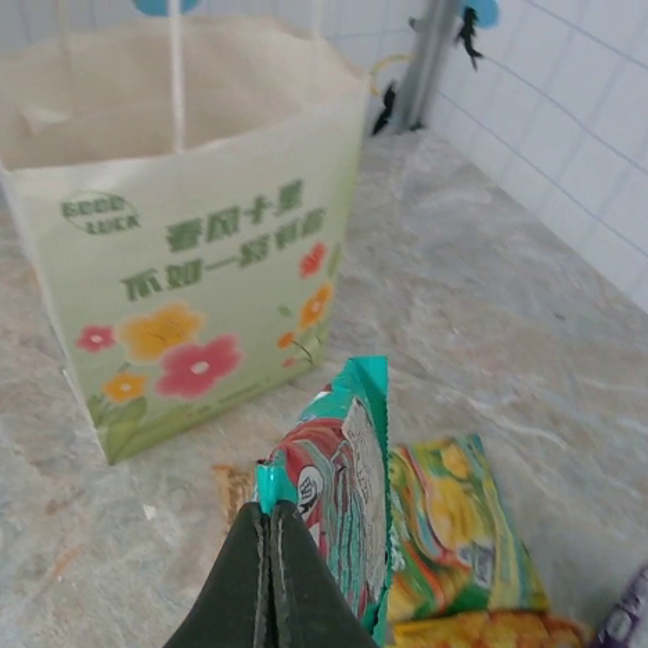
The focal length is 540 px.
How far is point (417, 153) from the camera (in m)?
0.756
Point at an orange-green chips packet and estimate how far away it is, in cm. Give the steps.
Pixel: (463, 560)
Opposite edges: (453, 439), (467, 610)
Size in pixels = √((467 − 453)² + (610 − 439)²) = 172 px
Real size ≈ 12.3 cm
Depth = focal length × real size / size in pixels = 540 × 12.3 / 172 = 38.6 cm
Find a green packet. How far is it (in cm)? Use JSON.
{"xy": [327, 467], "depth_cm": 12.6}
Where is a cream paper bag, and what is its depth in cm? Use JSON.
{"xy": [176, 155], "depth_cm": 24.5}
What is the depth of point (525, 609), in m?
0.355
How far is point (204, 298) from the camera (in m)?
0.324
